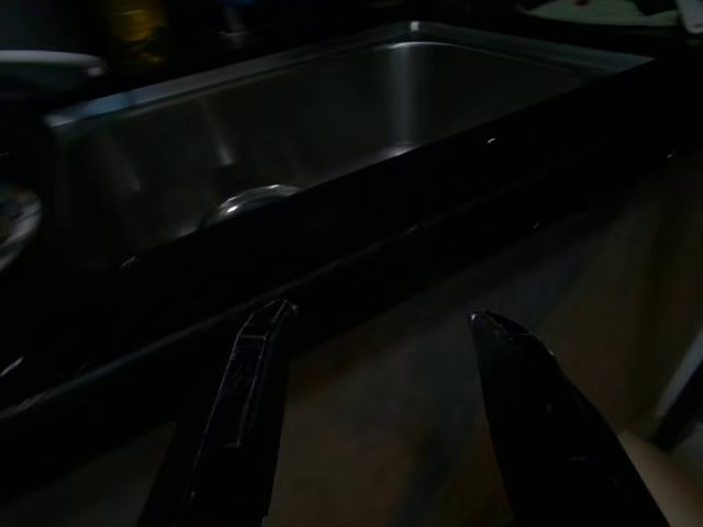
Tell me if the surface at column 154, row 113 is nearer to the camera than 30 cm.
Answer:
No.
Is the surface at column 688, row 24 more distant from the camera than 21 cm?
Answer:
Yes.
Depth to the surface at column 428, row 450, please.
Answer:
Roughly 41.1 cm from the viewpoint.
The surface at column 515, row 280 nearer to the lens than the surface at column 424, row 73?
Answer:
Yes.
i need the depth for the surface at column 90, row 127
Answer:
It's about 49.5 cm away.
For the log: distance between the surface at column 361, row 463 and the surface at column 515, row 280?
Answer:
My estimate is 19.1 cm.
Tell me how far into the scene the surface at column 361, row 463 sits, measured from the camera.
Answer:
Maybe 35.6 cm.
